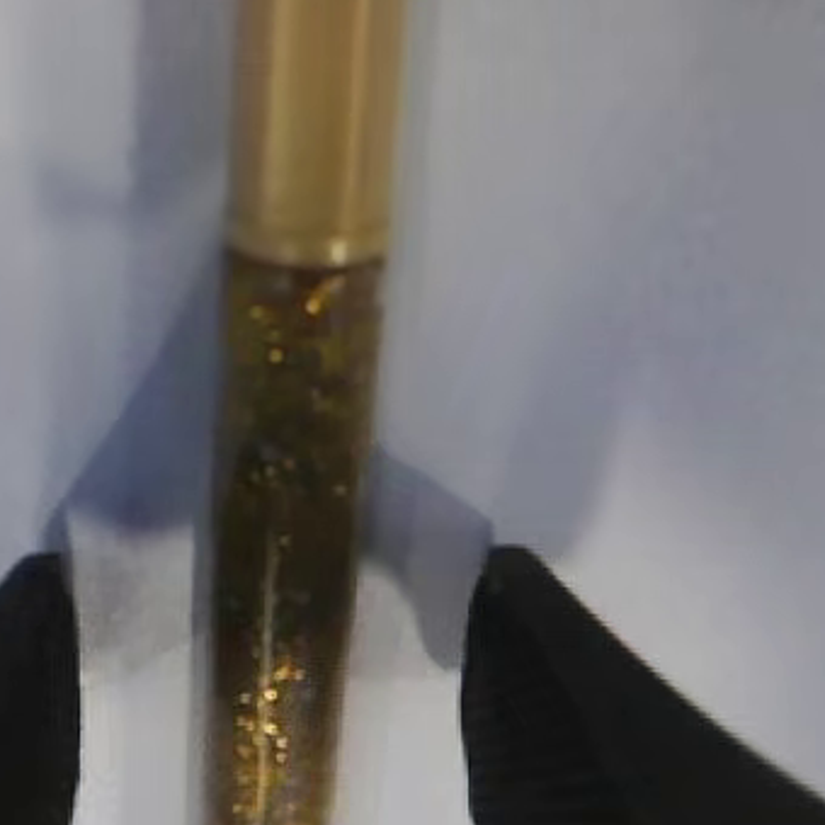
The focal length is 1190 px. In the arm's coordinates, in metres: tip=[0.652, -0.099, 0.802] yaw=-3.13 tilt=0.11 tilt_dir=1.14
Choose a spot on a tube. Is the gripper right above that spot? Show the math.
Tube: at (294, 530)
Going straight down, the gripper lands at: (265, 586)
Gap right in the picture ≈ 0.002 m
Gap up in the picture ≈ 0.014 m
Picture right, in the arm's axes = (cos(yaw), sin(yaw)) = (cos(-3.13), sin(-3.13)) = (-1.000, -0.012)
Picture up, in the arm's axes = (-sin(yaw), cos(yaw)) = (0.012, -1.000)
Move = gap right * picture right + gap up * picture up = 0.002 * (-1.000, -0.012) + 0.014 * (0.012, -1.000) = (-0.002, -0.014) m
Goal = tip + move = (0.652, -0.099) + (-0.002, -0.014) = (0.650, -0.113) m
Length of the move = sqrt((-0.002)^2 + (-0.014)^2) = 0.014 m
Lined up (within 0.02 m)? 0.014 < 0.02, so yes
